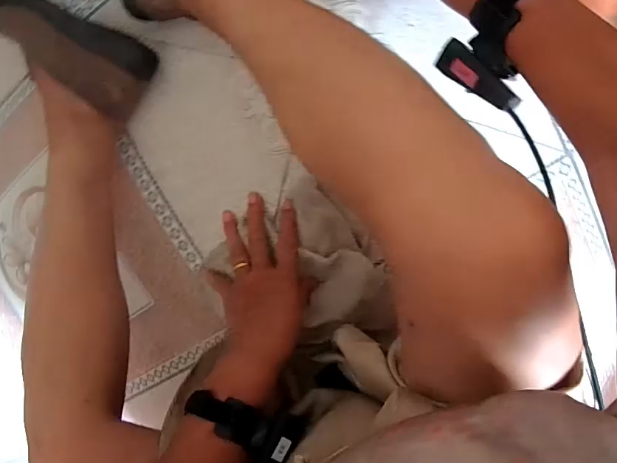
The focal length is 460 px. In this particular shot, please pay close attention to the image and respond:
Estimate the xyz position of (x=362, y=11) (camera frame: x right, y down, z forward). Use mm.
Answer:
(47, -229, 436)

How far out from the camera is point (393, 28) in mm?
433

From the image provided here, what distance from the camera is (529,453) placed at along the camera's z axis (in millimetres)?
164

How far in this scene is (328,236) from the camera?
1.555 ft

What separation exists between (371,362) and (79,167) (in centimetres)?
33.3

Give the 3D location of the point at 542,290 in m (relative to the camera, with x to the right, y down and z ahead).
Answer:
(0.135, 0.036, 0.240)

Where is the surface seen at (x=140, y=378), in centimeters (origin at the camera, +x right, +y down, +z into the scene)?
(-24.5, 20.2, 58.6)

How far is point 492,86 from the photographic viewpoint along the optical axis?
302 mm

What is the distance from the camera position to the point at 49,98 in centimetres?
39.3

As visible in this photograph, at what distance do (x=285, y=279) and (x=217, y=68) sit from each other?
236 millimetres

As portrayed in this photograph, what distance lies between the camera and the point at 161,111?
0.489 m

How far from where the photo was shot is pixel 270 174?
49.3 cm

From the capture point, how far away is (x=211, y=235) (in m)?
0.518

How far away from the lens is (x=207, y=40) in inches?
18.15
